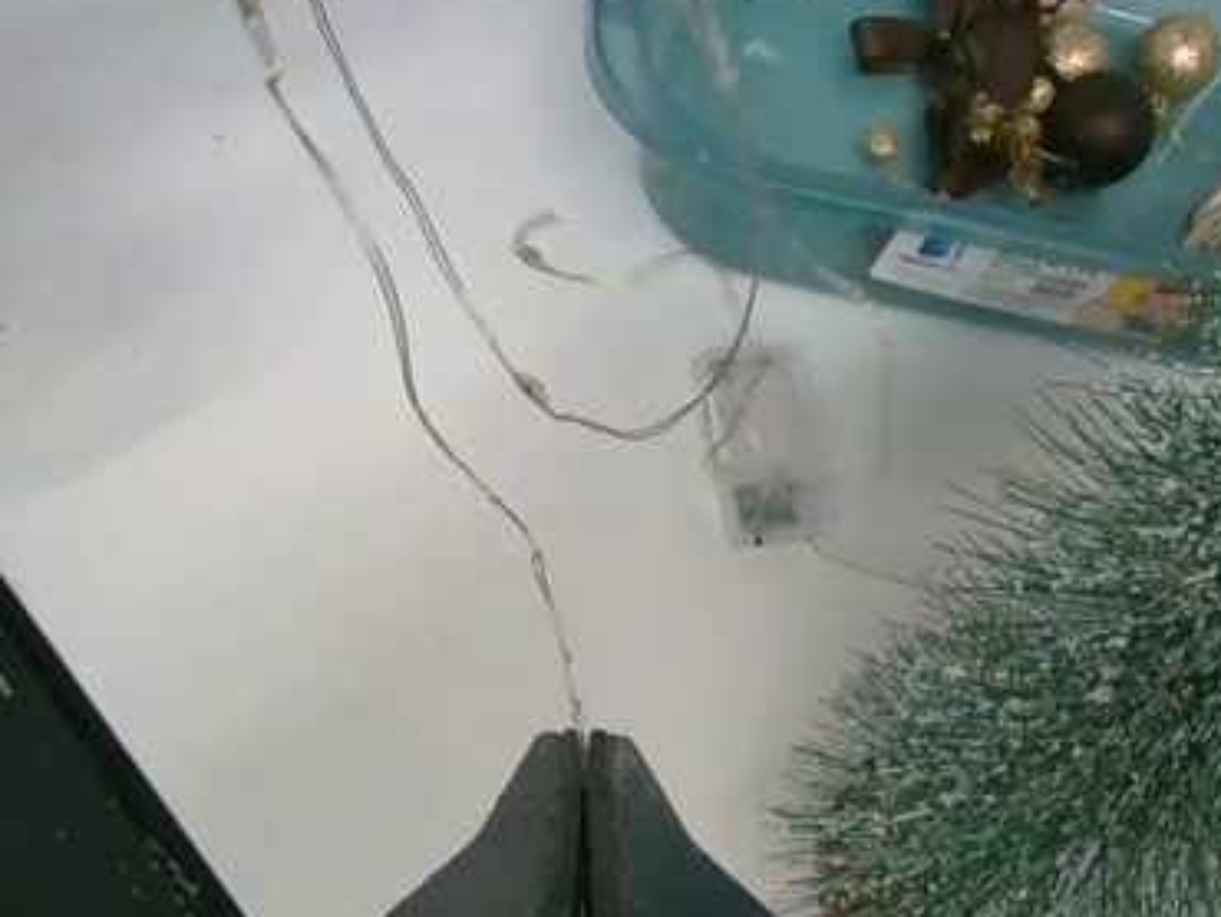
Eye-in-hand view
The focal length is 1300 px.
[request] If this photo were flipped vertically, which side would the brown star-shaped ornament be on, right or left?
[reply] right
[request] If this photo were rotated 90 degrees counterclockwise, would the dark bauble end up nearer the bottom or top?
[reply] top
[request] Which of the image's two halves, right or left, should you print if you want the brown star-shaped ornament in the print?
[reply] right
